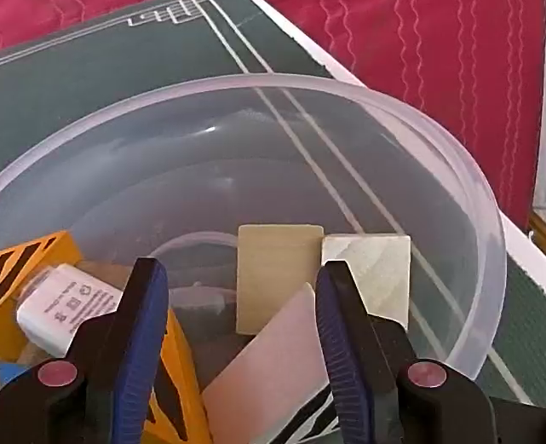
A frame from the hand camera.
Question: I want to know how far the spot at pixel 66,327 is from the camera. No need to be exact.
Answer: Looks like 159 mm.

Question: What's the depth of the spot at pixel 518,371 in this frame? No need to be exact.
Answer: Roughly 160 mm.

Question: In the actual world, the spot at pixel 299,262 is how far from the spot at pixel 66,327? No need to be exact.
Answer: Close to 81 mm.

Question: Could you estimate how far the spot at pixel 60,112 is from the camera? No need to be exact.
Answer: The spot at pixel 60,112 sits about 356 mm away.

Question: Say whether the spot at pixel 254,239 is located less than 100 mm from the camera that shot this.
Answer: Nope.

